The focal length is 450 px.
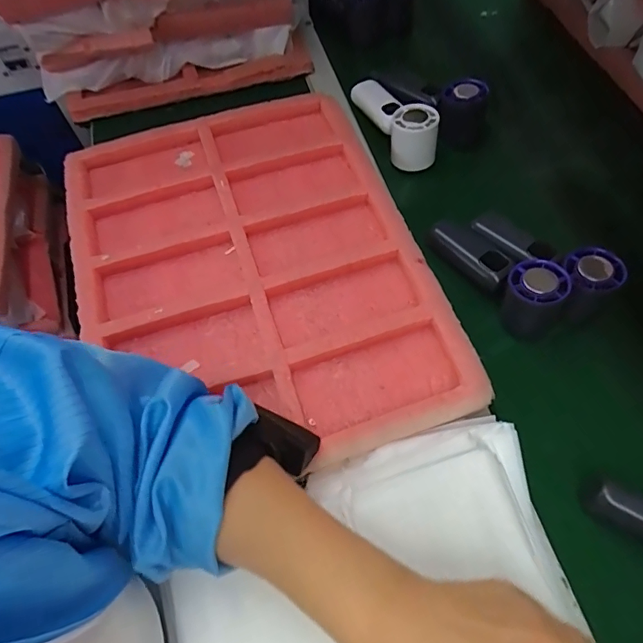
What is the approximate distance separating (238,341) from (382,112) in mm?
355

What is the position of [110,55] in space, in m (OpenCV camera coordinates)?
(-0.269, -0.339, 0.580)

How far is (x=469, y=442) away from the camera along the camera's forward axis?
356 mm

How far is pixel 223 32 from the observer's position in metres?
0.62

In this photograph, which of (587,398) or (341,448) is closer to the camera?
(341,448)

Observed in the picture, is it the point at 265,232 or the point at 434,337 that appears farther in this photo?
the point at 265,232

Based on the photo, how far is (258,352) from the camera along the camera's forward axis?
418 mm

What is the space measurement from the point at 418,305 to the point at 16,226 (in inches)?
25.80

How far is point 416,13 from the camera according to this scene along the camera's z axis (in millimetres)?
753

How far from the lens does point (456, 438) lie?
36.2 cm

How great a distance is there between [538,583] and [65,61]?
0.74 meters

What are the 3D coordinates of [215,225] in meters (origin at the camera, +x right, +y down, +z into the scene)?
(-0.110, -0.099, 0.471)

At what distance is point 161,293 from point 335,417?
219mm

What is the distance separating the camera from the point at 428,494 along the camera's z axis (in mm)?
331

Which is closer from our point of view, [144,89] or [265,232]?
[265,232]

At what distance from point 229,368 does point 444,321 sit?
202mm

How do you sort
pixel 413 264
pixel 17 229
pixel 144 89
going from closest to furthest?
pixel 413 264 → pixel 144 89 → pixel 17 229

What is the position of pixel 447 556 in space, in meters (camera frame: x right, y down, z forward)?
(0.087, 0.163, 0.314)

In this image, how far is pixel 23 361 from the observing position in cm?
23.8

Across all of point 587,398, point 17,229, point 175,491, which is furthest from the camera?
point 17,229

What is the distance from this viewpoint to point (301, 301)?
1.476 ft

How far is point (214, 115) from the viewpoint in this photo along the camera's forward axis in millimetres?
554

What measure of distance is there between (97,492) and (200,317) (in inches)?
8.85
